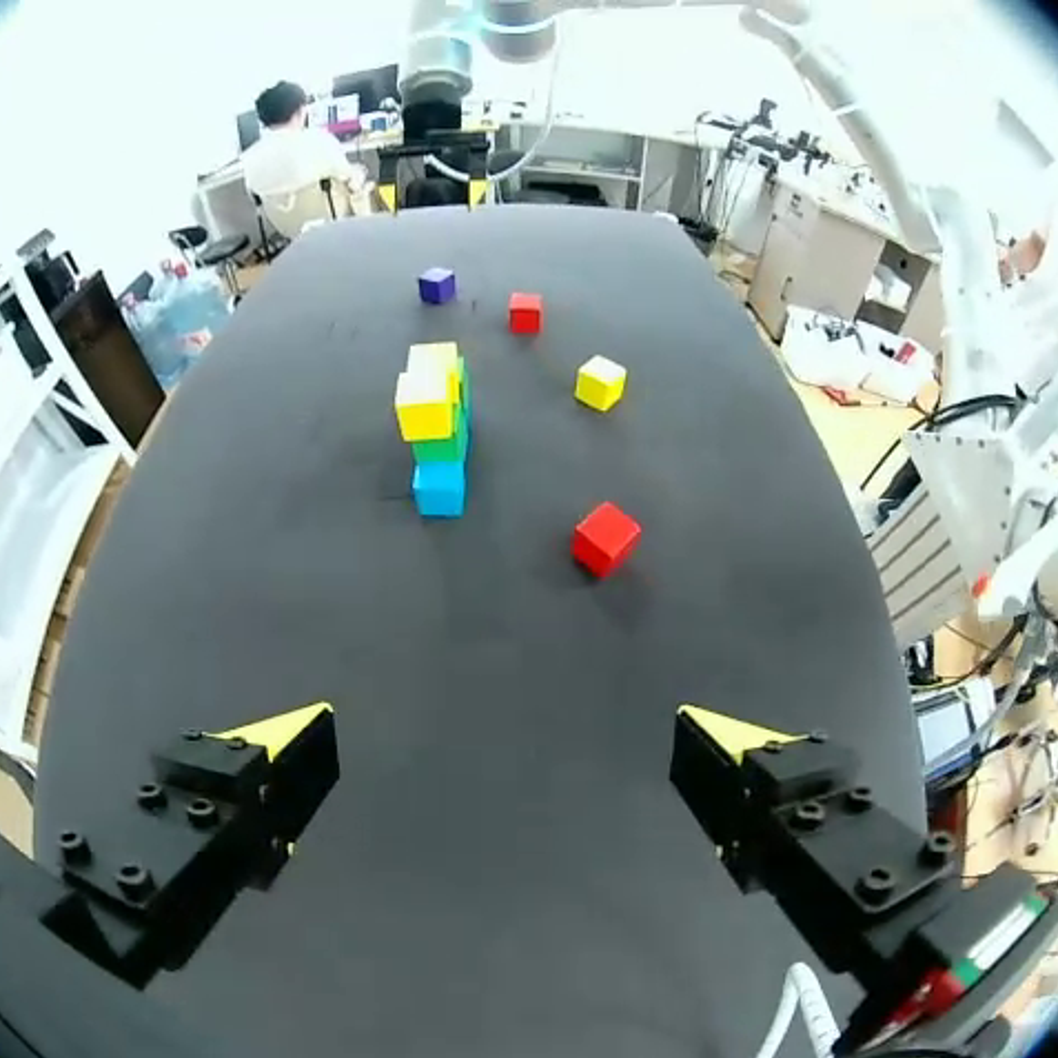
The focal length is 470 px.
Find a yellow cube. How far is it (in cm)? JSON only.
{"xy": [420, 400], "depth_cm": 25.9}
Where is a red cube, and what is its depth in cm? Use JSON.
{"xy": [606, 533], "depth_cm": 28.1}
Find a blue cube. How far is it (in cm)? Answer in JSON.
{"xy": [440, 482], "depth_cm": 30.3}
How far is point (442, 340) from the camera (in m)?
0.439
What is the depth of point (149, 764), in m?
0.222
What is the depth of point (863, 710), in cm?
23.3
